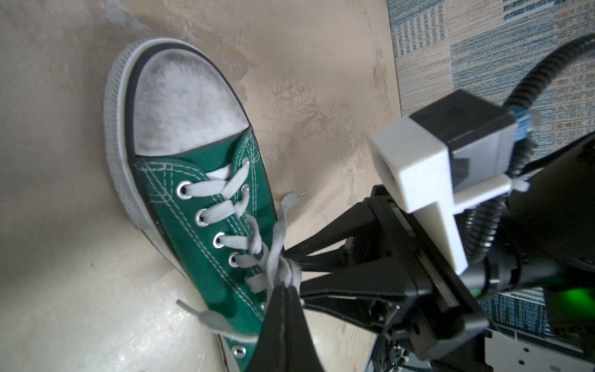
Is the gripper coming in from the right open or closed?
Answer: It looks mostly closed, with its fingertips brought together at the laces.
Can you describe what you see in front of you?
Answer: A green canvas sneaker with white laces and a white toe lies on a pale, glossy surface with some worn-looking marks. Black gripper fingers reach in around the laces, and another black robot arm with a white and grey fitting comes in from the right. A patterned blue and beige fabric-like surface is visible in the upper right corner.
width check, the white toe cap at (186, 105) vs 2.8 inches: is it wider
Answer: no
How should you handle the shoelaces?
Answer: Pinch the laces gently and pull slowly so they don't snag or drag the shoe along.
